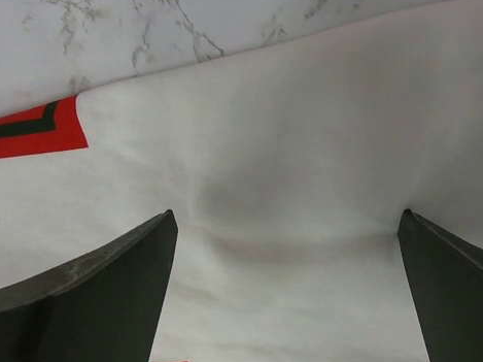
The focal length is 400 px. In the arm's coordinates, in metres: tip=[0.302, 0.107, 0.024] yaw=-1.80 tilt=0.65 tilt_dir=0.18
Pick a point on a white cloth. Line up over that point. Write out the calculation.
White cloth: at (304, 229)
Going straight down, the gripper lands at: (298, 208)
Offset right in the image ≈ 0.003 m
Offset up in the image ≈ -0.010 m
Image right, in the arm's axes = (cos(yaw), sin(yaw)) = (cos(-1.80), sin(-1.80)) = (-0.227, -0.974)
Image up, in the arm's axes = (-sin(yaw), cos(yaw)) = (0.974, -0.227)
Move = offset right · image right + offset up · image up = 0.003 · (-0.227, -0.974) + (-0.010) · (0.974, -0.227) = (-0.010, -0.001) m
New position = tip + move = (0.302, 0.107) + (-0.010, -0.001) = (0.292, 0.106) m
Length of the move = √((-0.010)² + (-0.001)²) = 0.010 m
Lined up already (within 0.02 m)? 0.010 < 0.02, so yes
